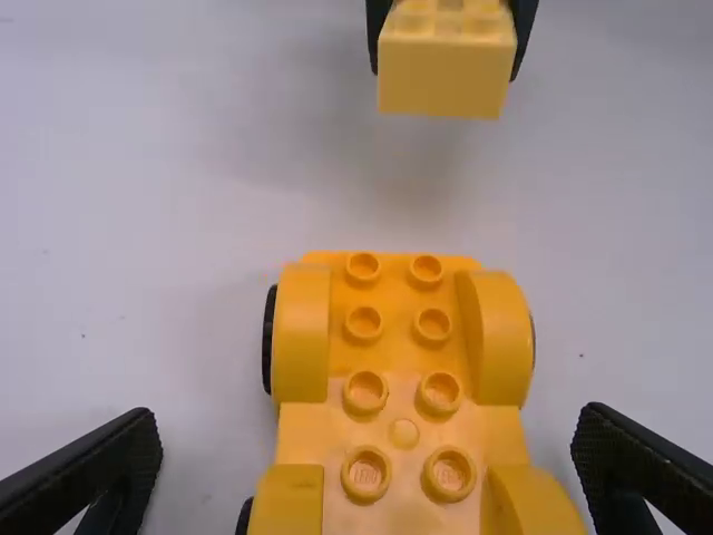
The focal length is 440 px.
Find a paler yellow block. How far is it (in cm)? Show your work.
Location: (447, 50)
Edge pixels: (378, 56), (513, 60)
Span in the image = √((513 - 378)² + (60 - 56)²) = 135 px
True span ≈ 3.2 cm
Distance = focal length · true span / span in the image = 440 · 3.2 / 135 = 10.4 cm
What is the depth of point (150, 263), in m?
0.13
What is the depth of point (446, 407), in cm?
9.0
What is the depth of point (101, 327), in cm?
12.0
